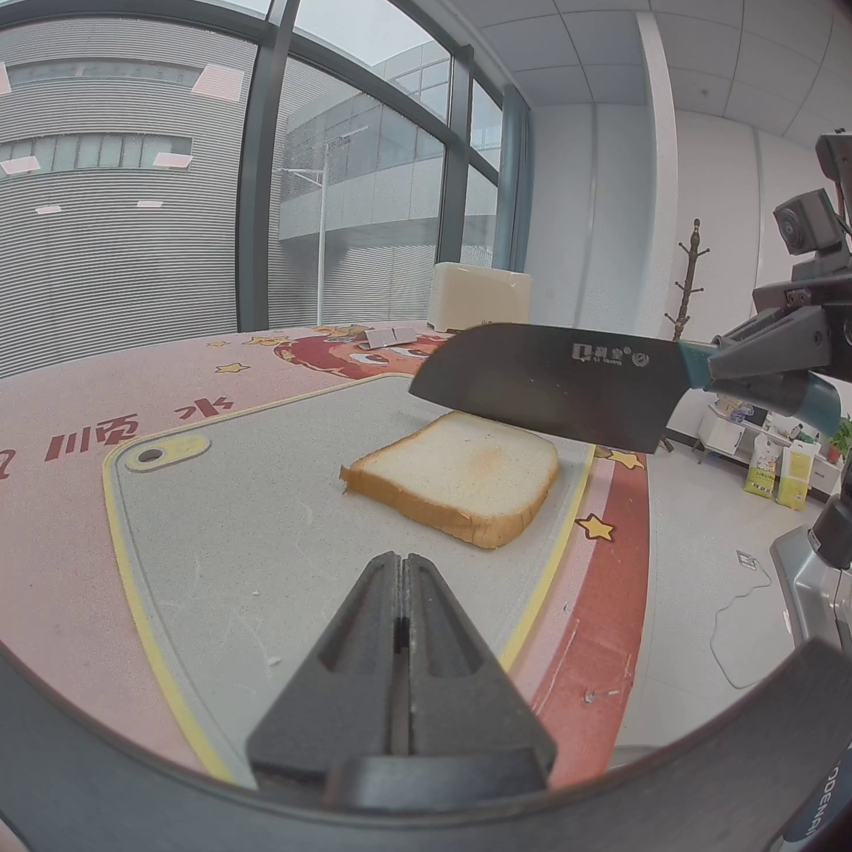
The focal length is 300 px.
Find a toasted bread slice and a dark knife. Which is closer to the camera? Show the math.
Toasted bread slice: pixel (462, 486), depth ~ 11.9 cm
Dark knife: pixel (554, 382), depth ~ 15.6 cm
Comparison: 11.9 < 15.6
Closer: toasted bread slice
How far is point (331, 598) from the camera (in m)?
0.080
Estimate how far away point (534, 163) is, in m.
2.193
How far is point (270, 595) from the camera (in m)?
0.078
